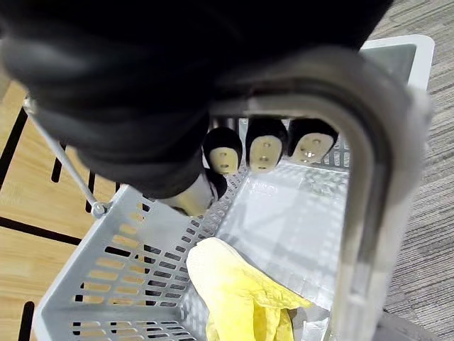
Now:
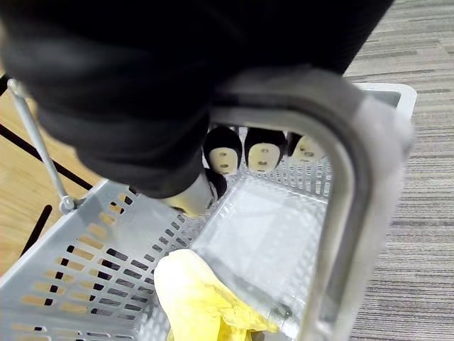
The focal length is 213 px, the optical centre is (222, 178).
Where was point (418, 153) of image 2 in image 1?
hidden
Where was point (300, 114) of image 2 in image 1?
on the gripper
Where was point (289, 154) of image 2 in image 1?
on the gripper
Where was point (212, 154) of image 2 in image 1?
on the gripper
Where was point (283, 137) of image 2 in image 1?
on the gripper
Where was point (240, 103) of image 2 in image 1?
on the gripper
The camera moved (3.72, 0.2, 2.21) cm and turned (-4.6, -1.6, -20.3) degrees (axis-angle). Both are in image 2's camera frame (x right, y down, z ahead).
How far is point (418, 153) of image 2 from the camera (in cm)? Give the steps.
Same point in image 1: hidden, so can't triangulate
Depth by eye ≈ 59.8 cm
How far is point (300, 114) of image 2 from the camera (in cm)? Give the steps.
Same point in image 1: it moves with the camera, so can't triangulate
Depth by eye ≈ 6.0 cm
